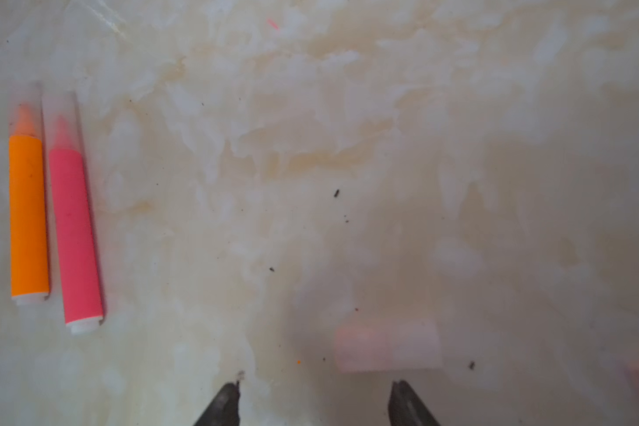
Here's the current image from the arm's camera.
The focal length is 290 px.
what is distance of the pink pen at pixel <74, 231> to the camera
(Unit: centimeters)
Measured from the camera, the pink pen at pixel <74, 231> is 16.0 cm away.
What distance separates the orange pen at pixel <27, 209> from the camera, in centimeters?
In this image, the depth of the orange pen at pixel <27, 209> is roughly 17.5 cm.
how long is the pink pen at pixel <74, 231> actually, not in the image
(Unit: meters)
The longest side of the pink pen at pixel <74, 231> is approximately 0.143 m.
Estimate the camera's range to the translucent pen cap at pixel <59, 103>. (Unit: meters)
Seen from the camera, the translucent pen cap at pixel <59, 103> lies at a depth of 0.189 m.
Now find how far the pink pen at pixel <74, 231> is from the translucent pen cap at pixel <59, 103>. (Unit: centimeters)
The segment joining the translucent pen cap at pixel <59, 103> and the pink pen at pixel <74, 231> has a length of 8.9 cm.
